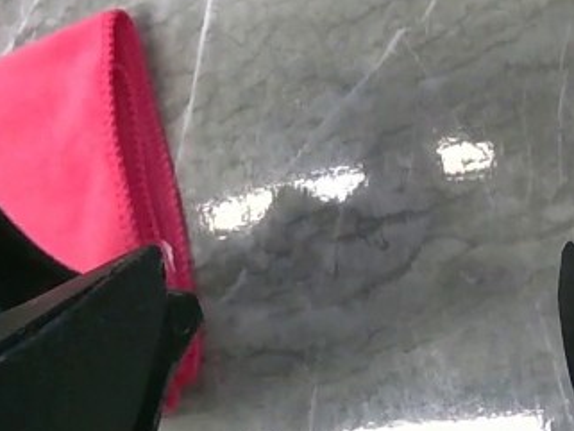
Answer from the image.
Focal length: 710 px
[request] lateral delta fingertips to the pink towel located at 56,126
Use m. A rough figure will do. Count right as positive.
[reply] -0.13
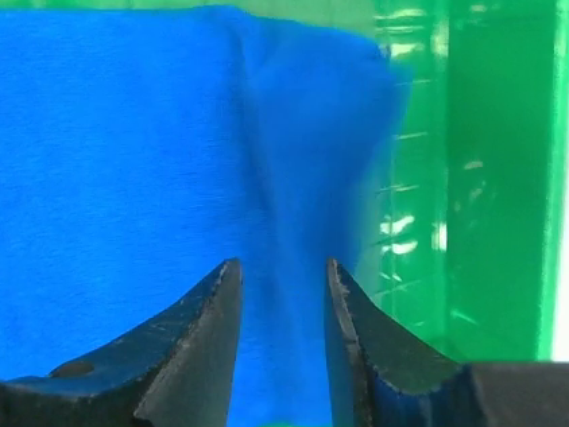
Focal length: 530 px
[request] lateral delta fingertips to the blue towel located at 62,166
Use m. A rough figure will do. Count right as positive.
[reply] -0.08
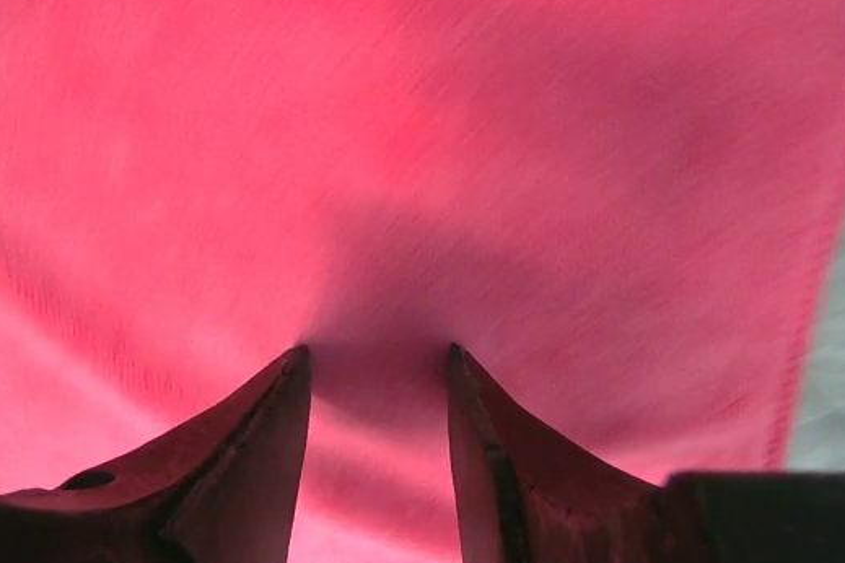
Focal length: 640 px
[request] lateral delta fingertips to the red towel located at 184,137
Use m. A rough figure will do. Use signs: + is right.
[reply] -0.04
